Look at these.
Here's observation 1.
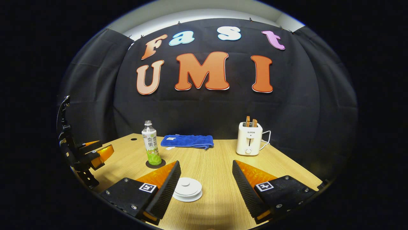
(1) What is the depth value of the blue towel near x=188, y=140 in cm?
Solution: The blue towel near x=188, y=140 sits about 64.7 cm away.
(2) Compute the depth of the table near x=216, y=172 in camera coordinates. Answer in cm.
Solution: It's about 34.0 cm away.
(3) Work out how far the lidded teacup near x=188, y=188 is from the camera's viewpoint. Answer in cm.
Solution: Roughly 18.5 cm.
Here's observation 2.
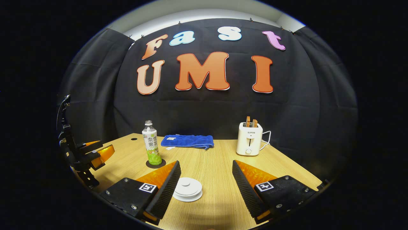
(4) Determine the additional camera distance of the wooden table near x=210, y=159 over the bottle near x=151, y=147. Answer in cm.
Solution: Looks like 11.3 cm.
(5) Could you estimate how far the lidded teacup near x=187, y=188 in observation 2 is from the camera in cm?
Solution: Maybe 18.6 cm.
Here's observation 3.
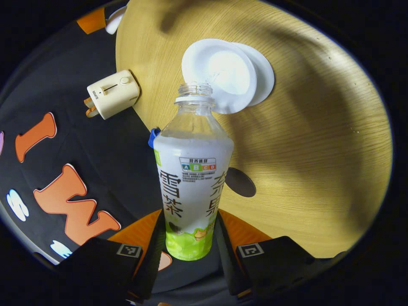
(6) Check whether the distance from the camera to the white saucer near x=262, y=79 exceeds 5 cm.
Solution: yes
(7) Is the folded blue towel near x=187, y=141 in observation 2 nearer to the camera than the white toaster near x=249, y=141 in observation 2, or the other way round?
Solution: The white toaster, by the look of it.
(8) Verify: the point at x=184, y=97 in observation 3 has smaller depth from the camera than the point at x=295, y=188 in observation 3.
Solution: yes
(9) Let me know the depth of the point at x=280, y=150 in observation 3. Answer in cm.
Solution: About 16.5 cm.
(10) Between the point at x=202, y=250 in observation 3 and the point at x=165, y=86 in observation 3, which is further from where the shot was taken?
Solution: The point at x=165, y=86 in observation 3, it's more distant.
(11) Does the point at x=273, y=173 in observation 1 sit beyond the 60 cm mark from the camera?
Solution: no
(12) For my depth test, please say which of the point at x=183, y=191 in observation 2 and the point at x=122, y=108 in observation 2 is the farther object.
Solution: The point at x=122, y=108 in observation 2, it's more distant.
